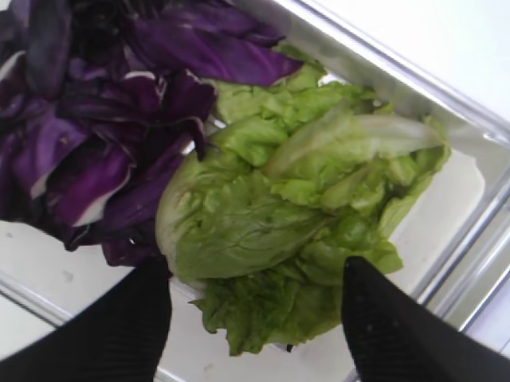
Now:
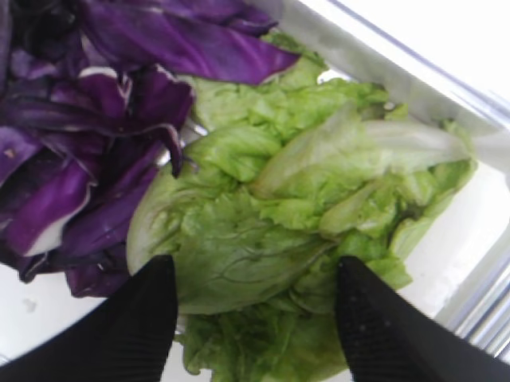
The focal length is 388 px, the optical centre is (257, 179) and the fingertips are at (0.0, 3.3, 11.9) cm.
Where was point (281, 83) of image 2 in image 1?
[288, 85]
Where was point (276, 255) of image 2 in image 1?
[284, 228]
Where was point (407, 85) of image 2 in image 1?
[392, 86]
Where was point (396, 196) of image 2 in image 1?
[384, 178]
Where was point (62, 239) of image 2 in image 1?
[104, 213]
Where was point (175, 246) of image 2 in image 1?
[197, 222]
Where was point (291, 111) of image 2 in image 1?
[296, 107]
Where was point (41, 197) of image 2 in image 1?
[87, 178]
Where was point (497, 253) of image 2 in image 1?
[469, 228]
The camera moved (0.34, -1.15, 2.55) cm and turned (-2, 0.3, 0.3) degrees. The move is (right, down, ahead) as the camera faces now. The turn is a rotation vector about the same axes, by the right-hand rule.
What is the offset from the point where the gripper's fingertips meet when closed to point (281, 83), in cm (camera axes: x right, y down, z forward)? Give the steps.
Match in image 1: (288, 85)
Lens distortion: small
With the camera's turn undone = (288, 85) rotated by (2, -0.3, -0.3) degrees = (286, 70)
Parallax in y = 70 - 83 = -13 px
Pixels from centre = 70 - 179 = -109 px
Depth = (focal length * move down - pixels from centre * move ahead) / parallax = (388 * (-1.15) - (-109) * 2.55) / (-13) = (-446.2 - (-277.95)) / (-13) = -168.25 / (-13) = 12.9 cm
Right of the camera = (x - centre x) * depth / focal length = (281 - 257) * 12.9 / 388 = 0.8 cm
Down from the camera = (y - centre y) * depth / focal length = (83 - 179) * 12.9 / 388 = -3.2 cm
Offset = (right, down, depth) - fingertips = (0.8, -3.2, 12.9) - (0.0, 3.3, 11.9) = (0.8, -6.5, 1.0) cm
Between the fingers? no
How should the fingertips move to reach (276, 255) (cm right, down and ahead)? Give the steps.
Match in image 1: (284, 228)
Lens distortion: small
With the camera's turn undone = (284, 228) rotated by (2, -0.3, -0.3) degrees = (282, 214)
Parallax in y = 214 - 255 = -41 px
Pixels from centre = 214 - 179 = 35 px
Depth = (focal length * move down - pixels from centre * move ahead) / parallax = (388 * (-1.15) - 35 * 2.55) / (-41) = (-446.2 - 89.25) / (-41) = -535.45 / (-41) = 13.1 cm
Right of the camera = (x - centre x) * depth / focal length = (276 - 257) * 13.1 / 388 = 0.6 cm
Down from the camera = (y - centre y) * depth / focal length = (255 - 179) * 13.1 / 388 = 2.6 cm
Offset = (right, down, depth) - fingertips = (0.6, 2.6, 13.1) - (0.0, 3.3, 11.9) = (0.6, -0.7, 1.2) cm
Between the fingers? maybe
